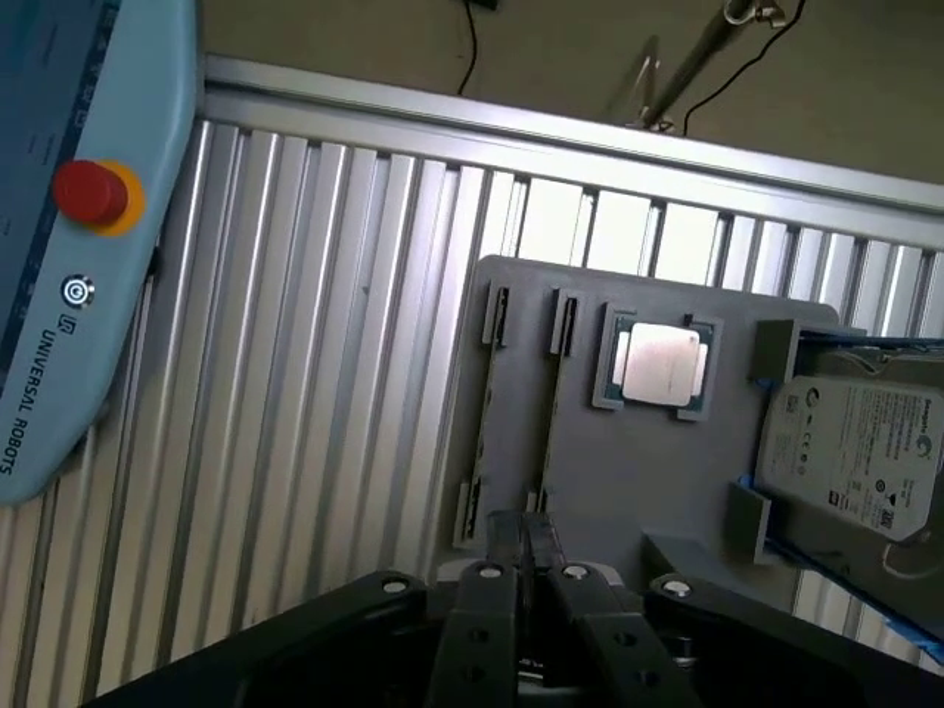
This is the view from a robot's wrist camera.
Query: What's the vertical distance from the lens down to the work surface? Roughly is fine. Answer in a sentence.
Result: It's 336mm up.
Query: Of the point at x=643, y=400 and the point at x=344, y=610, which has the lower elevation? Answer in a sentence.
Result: It's the point at x=643, y=400.
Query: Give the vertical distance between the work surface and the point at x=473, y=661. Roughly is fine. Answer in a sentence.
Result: Its height is 259mm.
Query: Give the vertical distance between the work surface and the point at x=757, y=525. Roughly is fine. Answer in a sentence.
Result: Its height is 44mm.
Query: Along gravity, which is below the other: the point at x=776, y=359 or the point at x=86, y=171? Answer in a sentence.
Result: It's the point at x=776, y=359.
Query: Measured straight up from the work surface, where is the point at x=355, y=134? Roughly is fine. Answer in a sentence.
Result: It's 0mm up.
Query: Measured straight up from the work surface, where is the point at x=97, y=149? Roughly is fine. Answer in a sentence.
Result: It's 46mm up.
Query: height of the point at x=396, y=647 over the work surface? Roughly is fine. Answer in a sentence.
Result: It's 239mm up.
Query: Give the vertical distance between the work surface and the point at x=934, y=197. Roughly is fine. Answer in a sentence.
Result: Its height is 0mm.
